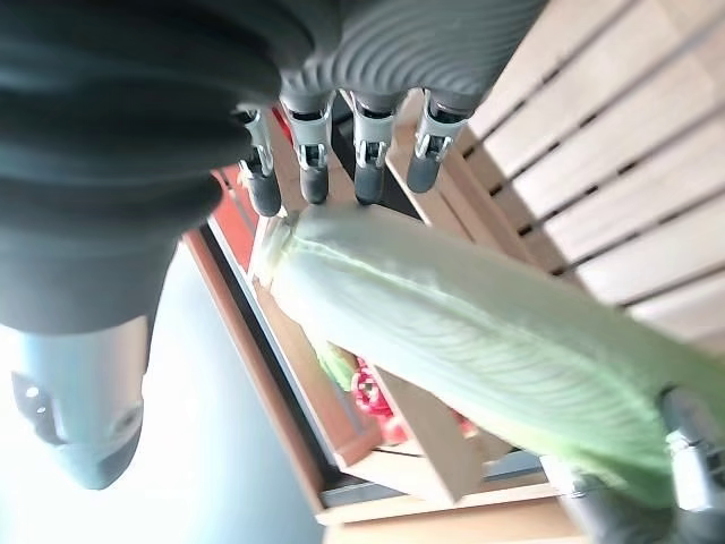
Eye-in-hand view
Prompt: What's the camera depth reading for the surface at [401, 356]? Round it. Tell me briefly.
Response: That's 17 cm.

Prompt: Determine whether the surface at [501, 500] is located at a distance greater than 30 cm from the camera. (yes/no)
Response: Yes.

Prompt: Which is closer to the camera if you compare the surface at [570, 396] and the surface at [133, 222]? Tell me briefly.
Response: Closer: the surface at [133, 222]

